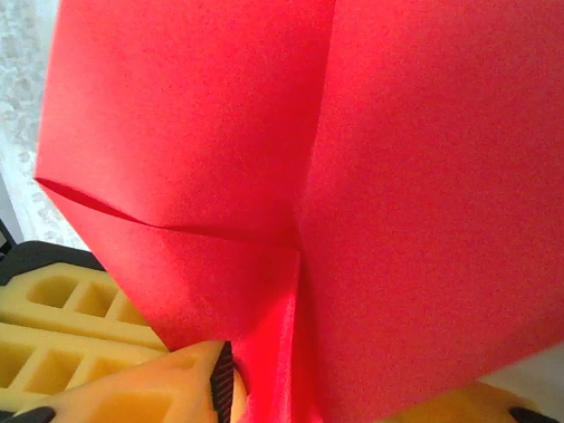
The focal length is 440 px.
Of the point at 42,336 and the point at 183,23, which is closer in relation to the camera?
the point at 183,23

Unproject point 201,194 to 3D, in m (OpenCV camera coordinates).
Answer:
(-0.015, -0.003, 0.080)

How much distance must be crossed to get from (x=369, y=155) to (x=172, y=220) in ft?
0.124

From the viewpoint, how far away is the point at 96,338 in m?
0.104

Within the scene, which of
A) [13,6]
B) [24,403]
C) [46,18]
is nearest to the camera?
[24,403]

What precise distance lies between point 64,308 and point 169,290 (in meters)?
0.038

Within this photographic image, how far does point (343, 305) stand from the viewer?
0.075 metres

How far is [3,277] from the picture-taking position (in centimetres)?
11.3

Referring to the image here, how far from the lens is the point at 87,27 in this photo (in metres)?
0.068

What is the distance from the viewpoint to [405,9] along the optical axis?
0.194 feet

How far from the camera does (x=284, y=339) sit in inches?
3.77

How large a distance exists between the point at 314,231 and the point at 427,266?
0.080ft

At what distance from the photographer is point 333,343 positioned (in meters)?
0.077

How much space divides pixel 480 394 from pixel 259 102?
2.27 inches

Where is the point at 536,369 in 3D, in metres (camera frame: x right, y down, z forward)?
(0.042, 0.026, 0.073)

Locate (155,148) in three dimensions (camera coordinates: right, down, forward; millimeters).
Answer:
(-22, -11, 76)

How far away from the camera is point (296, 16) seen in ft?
0.224

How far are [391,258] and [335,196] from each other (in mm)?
15

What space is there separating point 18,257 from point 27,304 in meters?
0.018

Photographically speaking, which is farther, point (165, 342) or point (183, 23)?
point (165, 342)

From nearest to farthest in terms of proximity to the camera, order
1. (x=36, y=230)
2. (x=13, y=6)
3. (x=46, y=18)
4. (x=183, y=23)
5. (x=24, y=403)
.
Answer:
(x=183, y=23) < (x=24, y=403) < (x=46, y=18) < (x=13, y=6) < (x=36, y=230)

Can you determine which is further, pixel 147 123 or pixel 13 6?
pixel 13 6

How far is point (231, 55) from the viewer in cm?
6.9
